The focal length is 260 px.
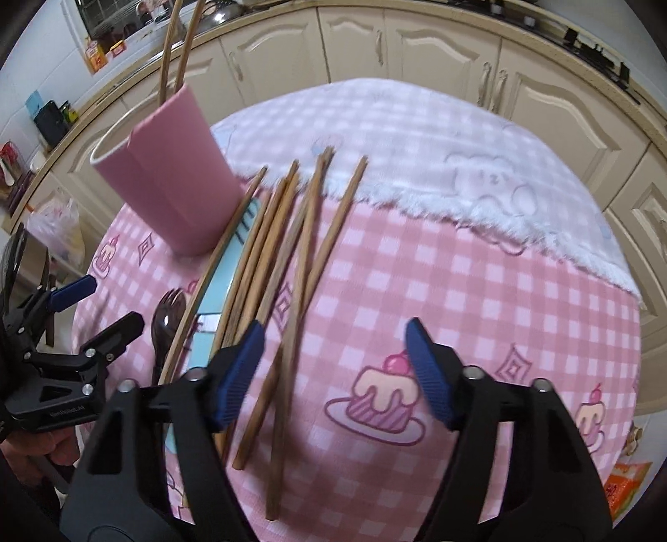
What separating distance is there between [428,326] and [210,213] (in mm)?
158

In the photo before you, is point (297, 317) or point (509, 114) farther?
point (509, 114)

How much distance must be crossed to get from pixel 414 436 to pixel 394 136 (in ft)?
0.743

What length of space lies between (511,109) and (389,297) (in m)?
0.638

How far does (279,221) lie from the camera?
6.85 inches

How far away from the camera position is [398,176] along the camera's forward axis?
0.608 ft

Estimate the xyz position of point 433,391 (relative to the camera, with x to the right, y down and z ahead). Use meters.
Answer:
(0.035, 0.049, 0.080)

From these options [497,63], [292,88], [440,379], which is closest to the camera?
[440,379]

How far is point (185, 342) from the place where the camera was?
0.475 ft

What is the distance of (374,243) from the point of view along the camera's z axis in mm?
164

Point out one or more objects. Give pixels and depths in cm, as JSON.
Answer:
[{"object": "light blue knife", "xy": [225, 283], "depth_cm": 16.0}, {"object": "white fluffy cloth", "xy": [416, 138], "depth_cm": 20.6}]

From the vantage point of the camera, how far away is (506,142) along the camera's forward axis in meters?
0.193

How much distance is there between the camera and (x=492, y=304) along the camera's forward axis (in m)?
0.133

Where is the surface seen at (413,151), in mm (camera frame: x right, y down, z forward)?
(65, -89, 197)

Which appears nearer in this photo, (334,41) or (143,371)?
(143,371)

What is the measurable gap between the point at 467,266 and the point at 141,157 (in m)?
0.200

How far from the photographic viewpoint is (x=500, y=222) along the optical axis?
153 mm

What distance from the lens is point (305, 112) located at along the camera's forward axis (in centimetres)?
25.2
